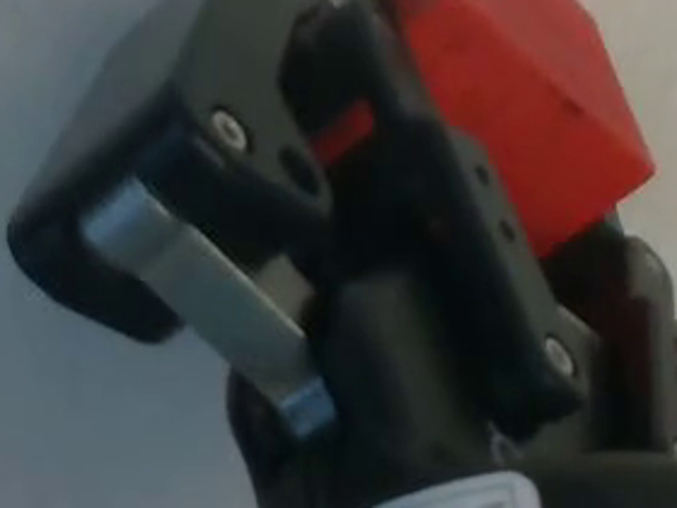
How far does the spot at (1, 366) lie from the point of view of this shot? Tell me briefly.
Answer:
12.5 inches, roughly.
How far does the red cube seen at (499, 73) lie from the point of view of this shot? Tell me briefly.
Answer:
8.2 inches, roughly.
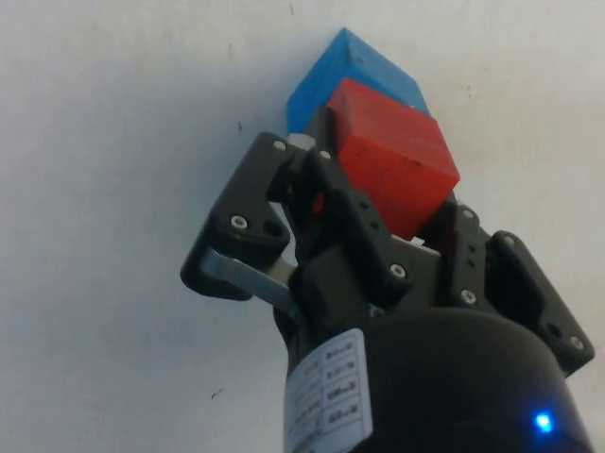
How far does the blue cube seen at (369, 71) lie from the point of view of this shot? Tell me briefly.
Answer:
10.3 inches, roughly.
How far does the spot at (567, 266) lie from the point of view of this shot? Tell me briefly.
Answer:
15.5 inches, roughly.
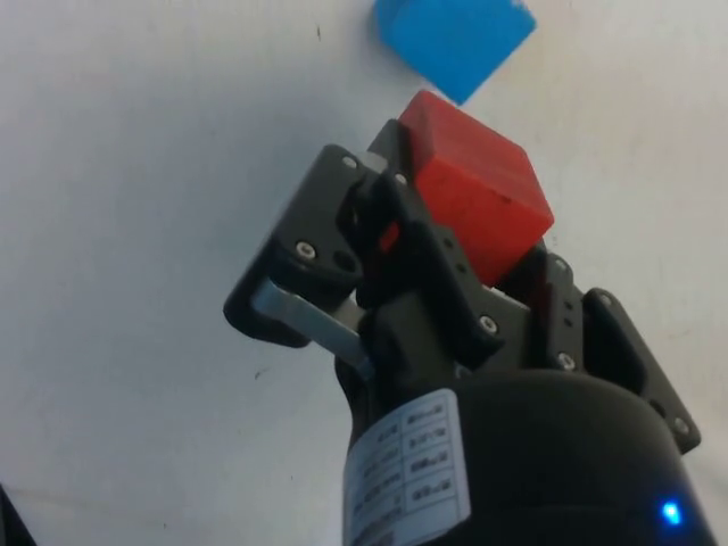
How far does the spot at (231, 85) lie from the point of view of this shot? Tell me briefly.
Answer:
14.5 inches, roughly.
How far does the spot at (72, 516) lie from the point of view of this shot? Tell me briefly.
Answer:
23.7 inches, roughly.
